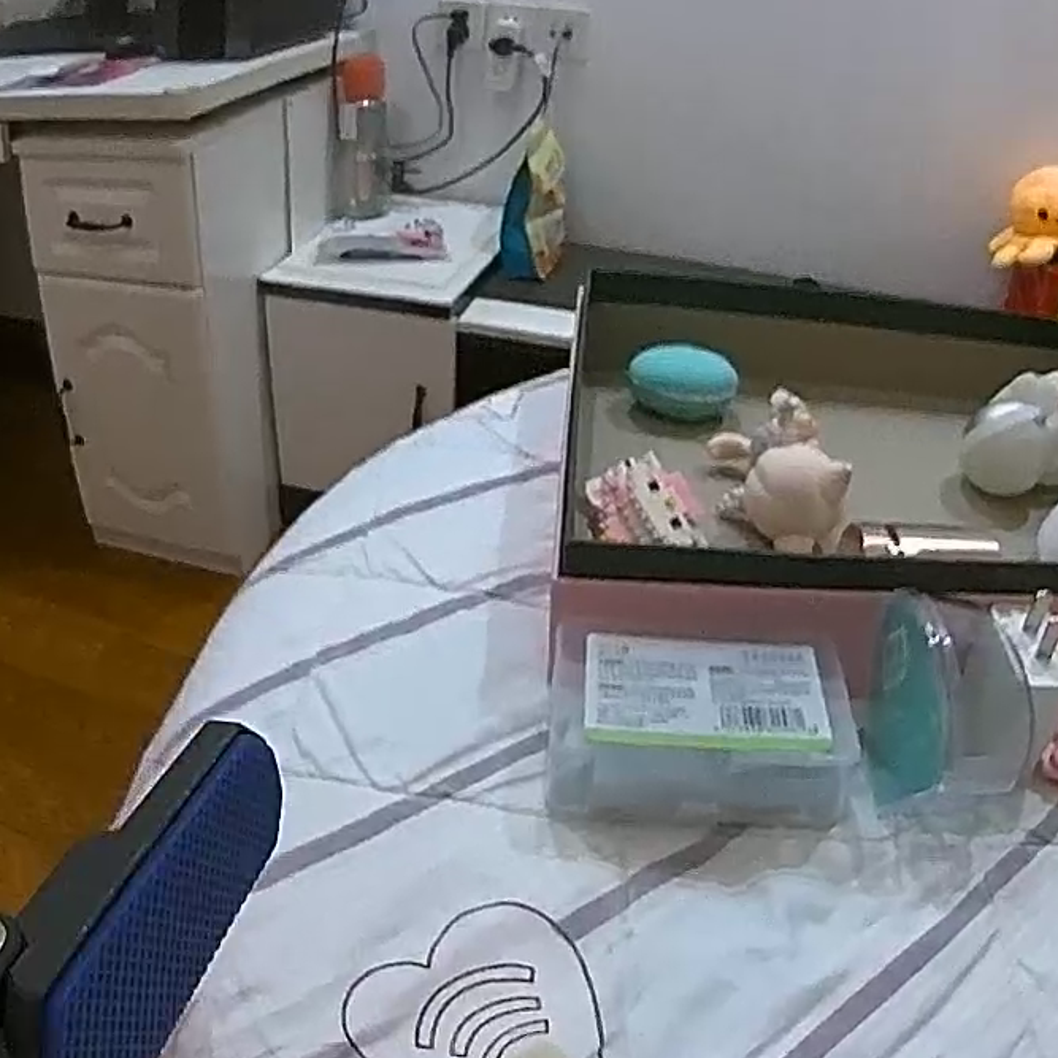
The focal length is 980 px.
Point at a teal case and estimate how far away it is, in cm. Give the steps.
Pixel: (684, 376)
Opposite edges: (625, 374), (738, 393)
Size in the image = √((738 - 625)² + (393 - 374)²) = 115 px
True size ≈ 5.3 cm
Distance = focal length · true size / size in the image = 980 · 5.3 / 115 = 45.2 cm
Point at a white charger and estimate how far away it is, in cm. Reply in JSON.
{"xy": [1042, 681], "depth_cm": 27.5}
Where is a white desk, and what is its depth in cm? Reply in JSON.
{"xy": [65, 103], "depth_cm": 100.0}
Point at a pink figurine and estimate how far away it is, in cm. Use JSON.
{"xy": [798, 495], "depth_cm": 36.8}
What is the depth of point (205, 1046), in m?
0.18
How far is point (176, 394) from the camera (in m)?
1.20
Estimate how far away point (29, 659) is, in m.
1.13
